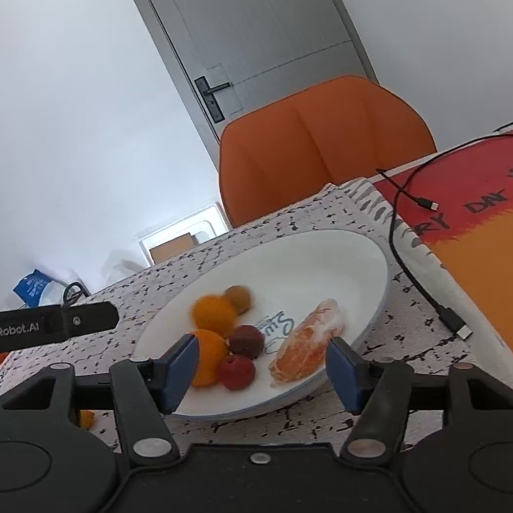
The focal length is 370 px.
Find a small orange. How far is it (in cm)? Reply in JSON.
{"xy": [213, 348], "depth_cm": 24.3}
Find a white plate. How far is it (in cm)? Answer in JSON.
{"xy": [289, 273], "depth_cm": 32.2}
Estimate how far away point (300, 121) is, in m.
0.781
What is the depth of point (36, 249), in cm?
184.8
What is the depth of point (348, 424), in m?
0.178
